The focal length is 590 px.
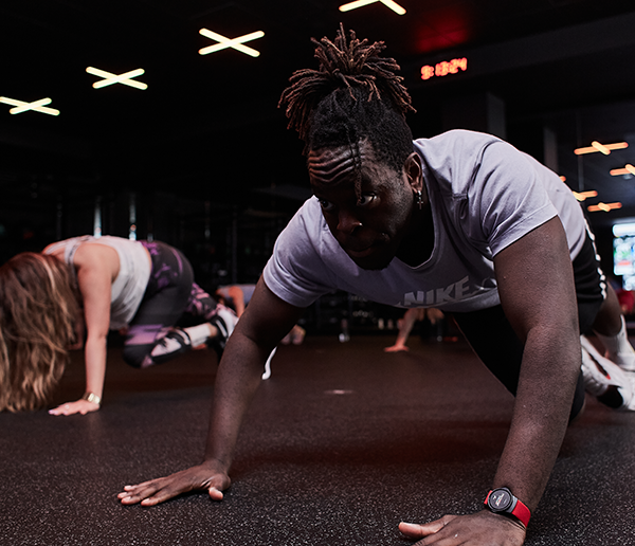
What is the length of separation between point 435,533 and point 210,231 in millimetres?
6652

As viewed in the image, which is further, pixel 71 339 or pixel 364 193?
pixel 71 339

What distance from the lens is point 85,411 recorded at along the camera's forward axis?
6.45 feet

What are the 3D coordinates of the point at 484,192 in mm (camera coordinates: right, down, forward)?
(236, -115, 840)

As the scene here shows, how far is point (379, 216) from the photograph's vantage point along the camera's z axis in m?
0.82

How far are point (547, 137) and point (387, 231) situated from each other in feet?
16.6

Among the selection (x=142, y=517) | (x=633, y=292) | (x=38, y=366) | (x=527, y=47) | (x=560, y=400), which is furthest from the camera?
(x=633, y=292)

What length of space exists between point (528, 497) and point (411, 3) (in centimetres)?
349

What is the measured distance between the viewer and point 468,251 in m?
0.97

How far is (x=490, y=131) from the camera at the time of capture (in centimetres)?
460

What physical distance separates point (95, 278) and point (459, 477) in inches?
54.9

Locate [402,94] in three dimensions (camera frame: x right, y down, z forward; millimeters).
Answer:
(129, -269, 896)

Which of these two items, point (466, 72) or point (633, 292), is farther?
point (633, 292)

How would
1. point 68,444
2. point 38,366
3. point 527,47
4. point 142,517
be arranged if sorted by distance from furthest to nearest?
point 527,47, point 38,366, point 68,444, point 142,517

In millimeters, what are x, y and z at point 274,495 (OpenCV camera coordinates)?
(-75, 388, 1033)

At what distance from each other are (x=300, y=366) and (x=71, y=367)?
1430 mm

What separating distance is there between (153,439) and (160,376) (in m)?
1.75

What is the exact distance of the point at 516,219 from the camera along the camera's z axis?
2.61ft

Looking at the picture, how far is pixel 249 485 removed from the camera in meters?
1.10

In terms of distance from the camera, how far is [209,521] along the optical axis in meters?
0.90

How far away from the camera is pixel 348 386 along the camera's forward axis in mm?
2607

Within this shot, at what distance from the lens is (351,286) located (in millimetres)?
1087
